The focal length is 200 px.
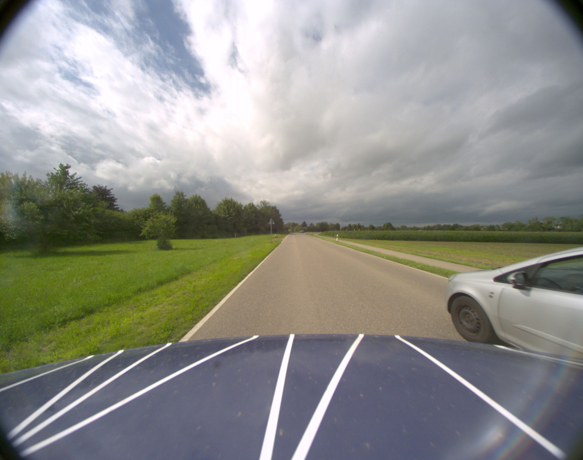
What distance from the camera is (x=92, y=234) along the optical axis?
21.4 m

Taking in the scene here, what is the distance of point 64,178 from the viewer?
28957 millimetres

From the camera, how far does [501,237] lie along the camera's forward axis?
52.4m

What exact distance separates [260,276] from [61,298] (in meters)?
5.45

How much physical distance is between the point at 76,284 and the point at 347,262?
11.0 metres

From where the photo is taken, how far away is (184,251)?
19.6m

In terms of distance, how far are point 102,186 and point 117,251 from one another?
103 ft

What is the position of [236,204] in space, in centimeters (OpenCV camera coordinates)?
(-1506, -741, 5511)

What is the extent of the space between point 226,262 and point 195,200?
42.6 metres

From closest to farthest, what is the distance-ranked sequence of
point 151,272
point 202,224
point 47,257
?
1. point 151,272
2. point 47,257
3. point 202,224

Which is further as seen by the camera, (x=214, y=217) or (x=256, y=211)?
(x=256, y=211)

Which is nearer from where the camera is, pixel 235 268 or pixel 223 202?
pixel 235 268

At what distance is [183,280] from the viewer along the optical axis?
24.7 ft

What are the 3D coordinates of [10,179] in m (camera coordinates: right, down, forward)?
(-34.78, -6.46, 25.22)

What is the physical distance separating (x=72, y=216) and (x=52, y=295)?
18287 mm

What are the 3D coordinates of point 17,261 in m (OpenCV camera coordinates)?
(-20.81, 2.19, 15.49)

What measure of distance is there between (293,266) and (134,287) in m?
5.71

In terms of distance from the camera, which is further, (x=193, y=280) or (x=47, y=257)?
(x=47, y=257)

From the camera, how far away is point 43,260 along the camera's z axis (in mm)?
15722

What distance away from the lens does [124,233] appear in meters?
35.3

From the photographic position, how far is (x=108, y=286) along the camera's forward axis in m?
6.40

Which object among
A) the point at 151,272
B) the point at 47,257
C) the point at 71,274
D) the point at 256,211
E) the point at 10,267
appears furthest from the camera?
the point at 256,211

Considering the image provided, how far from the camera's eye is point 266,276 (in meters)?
7.59
